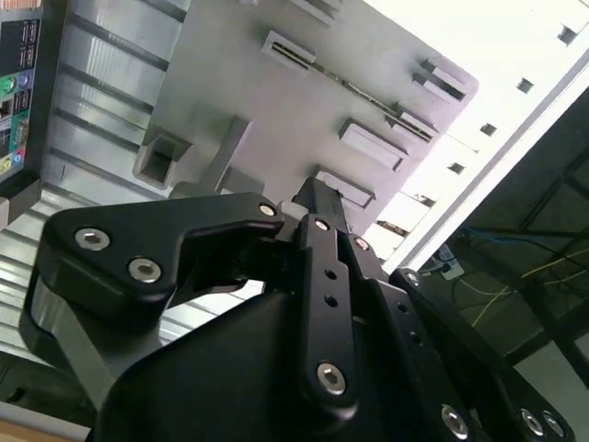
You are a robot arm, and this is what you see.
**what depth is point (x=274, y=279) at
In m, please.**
About 0.12 m from the camera.

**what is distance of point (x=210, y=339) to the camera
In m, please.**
0.07 m, roughly.

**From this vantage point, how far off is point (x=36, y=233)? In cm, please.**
About 38 cm.

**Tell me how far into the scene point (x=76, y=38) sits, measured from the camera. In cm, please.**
It's roughly 28 cm from the lens.

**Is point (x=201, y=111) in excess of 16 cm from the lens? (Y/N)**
Y

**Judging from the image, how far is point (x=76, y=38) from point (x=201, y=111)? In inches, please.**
It's about 4 in.

